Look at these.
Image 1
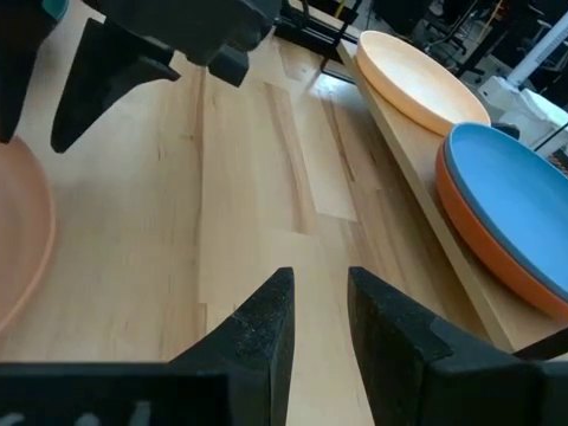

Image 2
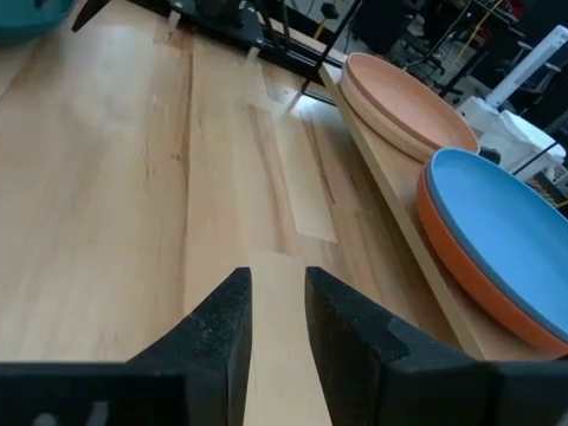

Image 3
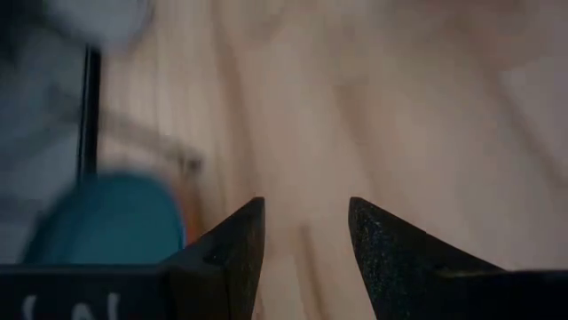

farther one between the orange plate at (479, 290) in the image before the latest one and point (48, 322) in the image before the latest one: The orange plate at (479, 290) in the image before the latest one.
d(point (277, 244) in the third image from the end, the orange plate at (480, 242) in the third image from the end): 138 mm.
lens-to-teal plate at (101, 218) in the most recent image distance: 291 mm.
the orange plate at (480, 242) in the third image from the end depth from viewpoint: 254 mm.
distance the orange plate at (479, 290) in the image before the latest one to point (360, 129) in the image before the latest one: 194 mm.
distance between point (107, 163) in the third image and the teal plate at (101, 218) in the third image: 148 mm.
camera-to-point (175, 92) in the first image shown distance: 335 mm.
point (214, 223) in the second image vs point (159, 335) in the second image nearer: Point (159, 335) in the second image.
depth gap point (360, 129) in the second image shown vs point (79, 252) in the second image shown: 184 mm.
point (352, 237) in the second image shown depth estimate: 356 mm.
